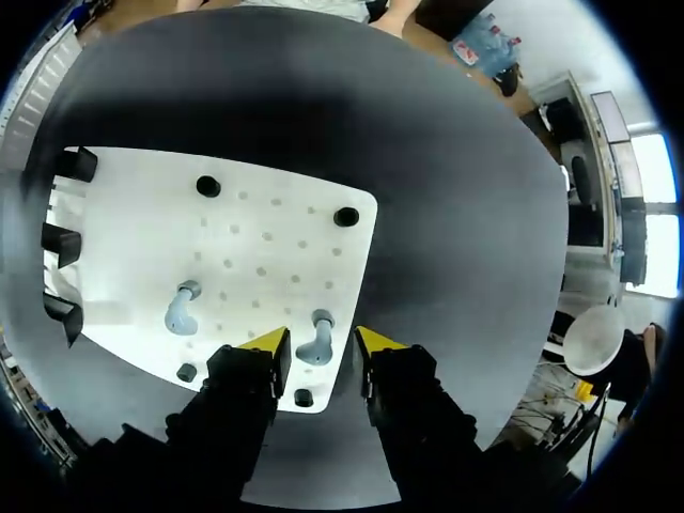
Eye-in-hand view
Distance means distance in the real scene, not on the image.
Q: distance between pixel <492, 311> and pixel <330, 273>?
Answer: Around 17.1 cm.
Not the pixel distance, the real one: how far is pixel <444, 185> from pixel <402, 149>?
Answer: About 4.4 cm.
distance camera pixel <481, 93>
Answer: Approximately 16.7 cm.
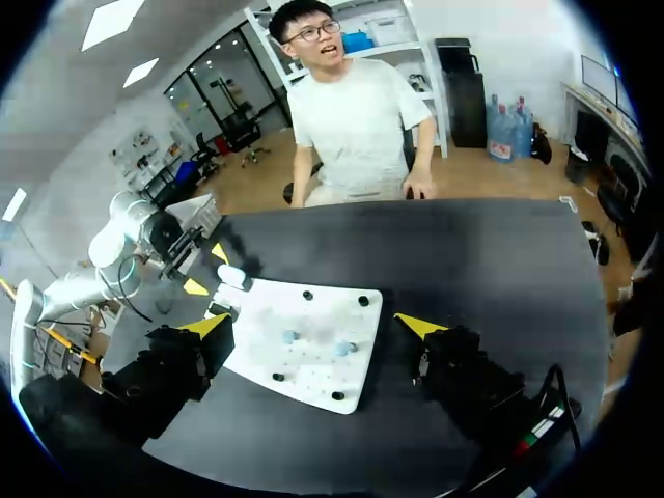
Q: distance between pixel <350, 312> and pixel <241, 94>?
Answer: Around 444.2 cm.
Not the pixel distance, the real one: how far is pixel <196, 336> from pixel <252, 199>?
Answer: About 232.3 cm.
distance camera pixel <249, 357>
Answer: Approximately 27.2 cm.
